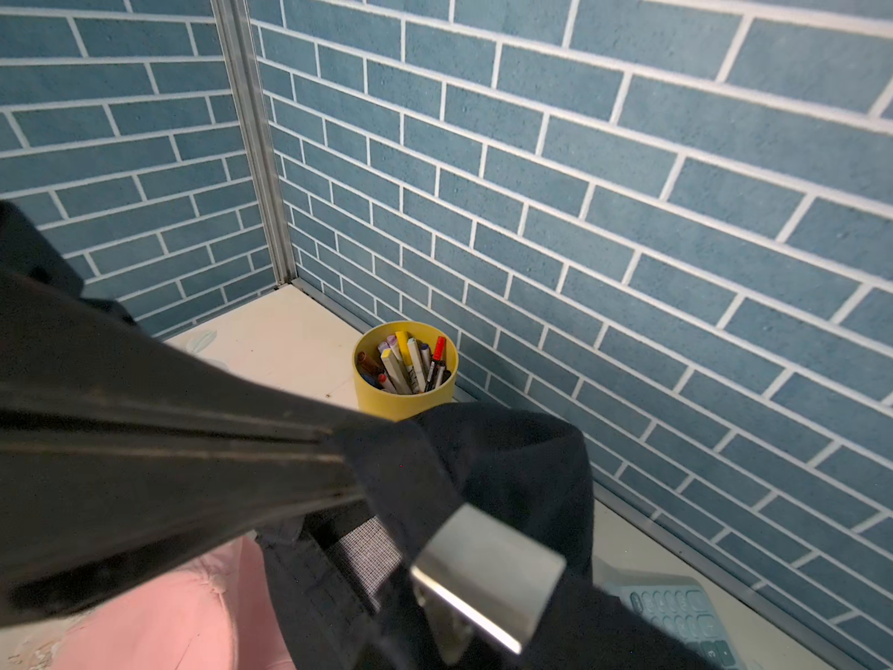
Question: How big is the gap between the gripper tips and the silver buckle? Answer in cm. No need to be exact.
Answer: 4cm.

